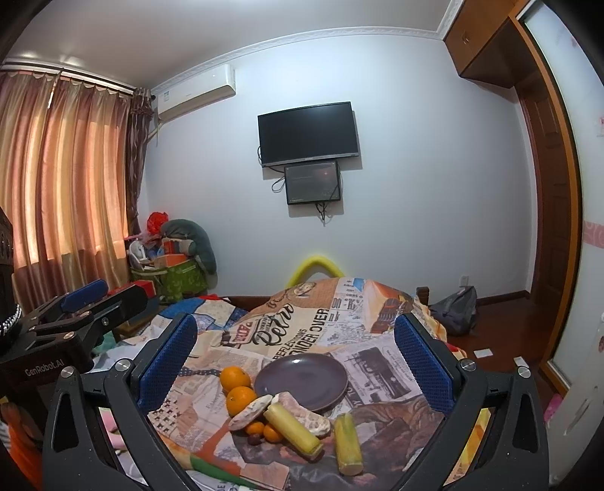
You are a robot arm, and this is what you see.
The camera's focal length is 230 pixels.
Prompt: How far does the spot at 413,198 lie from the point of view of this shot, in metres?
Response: 1.556 metres

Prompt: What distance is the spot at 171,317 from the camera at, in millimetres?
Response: 1078 millimetres

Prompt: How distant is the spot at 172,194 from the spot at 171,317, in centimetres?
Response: 136.0 centimetres

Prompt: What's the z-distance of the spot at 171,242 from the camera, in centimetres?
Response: 176.6 centimetres

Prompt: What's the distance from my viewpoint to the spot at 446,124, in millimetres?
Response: 1363 millimetres

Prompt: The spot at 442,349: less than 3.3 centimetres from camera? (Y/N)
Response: N

